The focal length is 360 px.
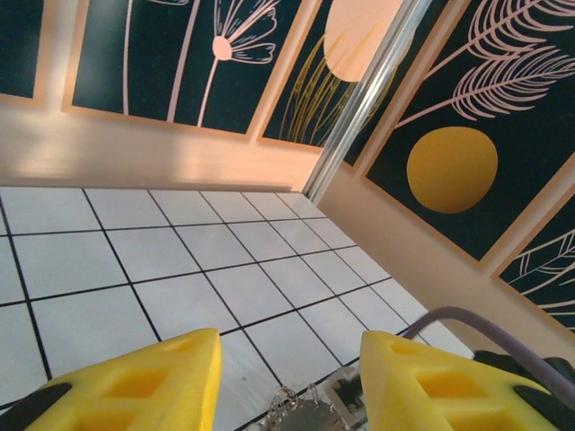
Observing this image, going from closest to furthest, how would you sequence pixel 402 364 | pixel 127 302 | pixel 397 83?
pixel 402 364, pixel 127 302, pixel 397 83

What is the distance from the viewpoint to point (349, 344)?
1.622 feet

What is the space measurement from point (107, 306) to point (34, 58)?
1.005 feet

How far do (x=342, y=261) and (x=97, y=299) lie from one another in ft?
1.43

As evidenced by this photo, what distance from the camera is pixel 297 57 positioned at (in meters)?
0.66

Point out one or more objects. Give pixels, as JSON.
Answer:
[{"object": "keyring", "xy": [301, 416]}, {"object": "grey cable", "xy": [485, 328]}]

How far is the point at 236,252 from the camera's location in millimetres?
559

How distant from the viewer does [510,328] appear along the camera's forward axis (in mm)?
654

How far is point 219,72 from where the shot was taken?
1.903 feet

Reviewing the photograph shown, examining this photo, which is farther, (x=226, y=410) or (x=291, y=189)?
(x=291, y=189)

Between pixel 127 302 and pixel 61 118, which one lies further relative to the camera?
pixel 61 118

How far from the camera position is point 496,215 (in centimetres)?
66.7

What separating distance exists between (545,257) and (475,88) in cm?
33.8

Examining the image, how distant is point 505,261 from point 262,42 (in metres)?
0.59

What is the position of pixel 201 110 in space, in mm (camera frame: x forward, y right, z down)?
(603, -143, -181)

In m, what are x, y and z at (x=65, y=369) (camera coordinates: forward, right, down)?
(0.310, -0.195, 0.134)

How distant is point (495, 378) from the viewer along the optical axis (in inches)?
2.60

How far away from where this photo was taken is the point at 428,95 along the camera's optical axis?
74.3cm
